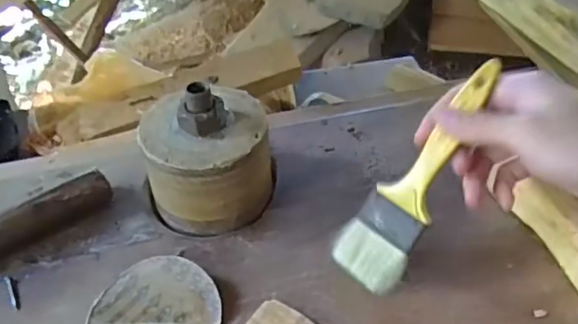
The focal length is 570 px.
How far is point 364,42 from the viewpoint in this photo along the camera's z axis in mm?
1689

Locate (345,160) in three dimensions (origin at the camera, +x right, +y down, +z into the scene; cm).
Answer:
(5.1, -0.1, 51.4)

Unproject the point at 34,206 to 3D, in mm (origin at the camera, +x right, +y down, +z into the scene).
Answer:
(-202, 35, 450)

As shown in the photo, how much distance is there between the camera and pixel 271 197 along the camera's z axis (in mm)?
480

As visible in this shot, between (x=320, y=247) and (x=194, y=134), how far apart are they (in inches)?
5.16

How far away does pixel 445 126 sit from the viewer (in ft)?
1.257

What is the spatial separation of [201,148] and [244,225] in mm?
80

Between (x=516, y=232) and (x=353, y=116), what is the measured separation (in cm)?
19.4

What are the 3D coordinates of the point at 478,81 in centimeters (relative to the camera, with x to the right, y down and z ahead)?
(12.6, -5.4, 37.7)

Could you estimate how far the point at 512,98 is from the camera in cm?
36.7

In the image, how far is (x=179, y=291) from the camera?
0.413 metres

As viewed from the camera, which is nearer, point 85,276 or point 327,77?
point 85,276

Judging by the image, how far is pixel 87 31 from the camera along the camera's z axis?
92.30 inches

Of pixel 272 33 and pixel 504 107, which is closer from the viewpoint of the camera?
pixel 504 107

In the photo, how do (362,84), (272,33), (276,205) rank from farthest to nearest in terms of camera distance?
(272,33), (362,84), (276,205)

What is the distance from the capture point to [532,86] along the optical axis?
1.153ft

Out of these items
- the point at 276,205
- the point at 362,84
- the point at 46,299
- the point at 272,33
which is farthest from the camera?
the point at 272,33

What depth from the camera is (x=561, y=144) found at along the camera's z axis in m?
0.327

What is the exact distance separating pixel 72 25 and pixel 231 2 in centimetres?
70.3

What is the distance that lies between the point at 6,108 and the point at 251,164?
16.89 inches

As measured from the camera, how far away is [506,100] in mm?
371

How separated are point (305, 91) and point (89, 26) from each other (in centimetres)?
184.0

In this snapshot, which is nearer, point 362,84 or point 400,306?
point 400,306
